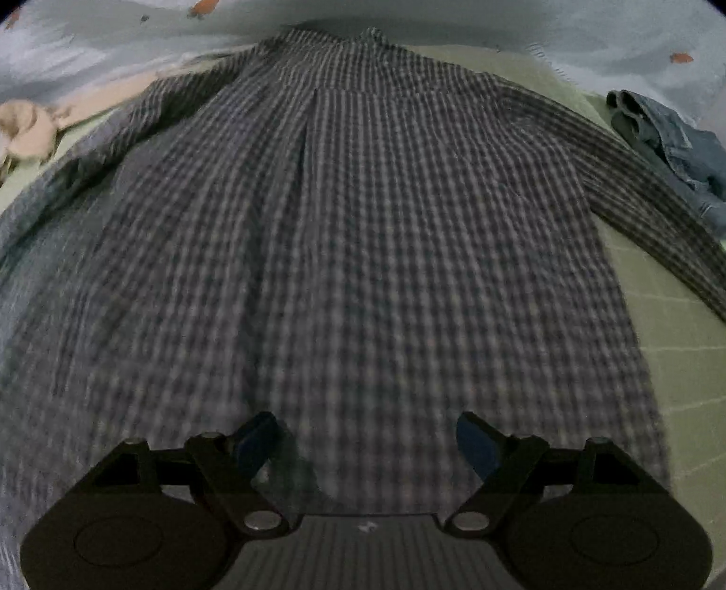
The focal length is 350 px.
Q1. The point at (172, 88) and the point at (143, 152): distance? Report lengths in mm. Use a full sentence.
A1. The segment joining the point at (172, 88) and the point at (143, 152) has a length of 89 mm.

Q2. is the point at (280, 258) more distant from the lens than the point at (376, 154)
Write 1 for yes and 0 for no.
A2. 0

Q3. Which one is farther, camera-wise: the point at (411, 170) or the point at (172, 88)? Use a full sentence.
A3. Of the pair the point at (411, 170) and the point at (172, 88), the one farther out is the point at (172, 88).

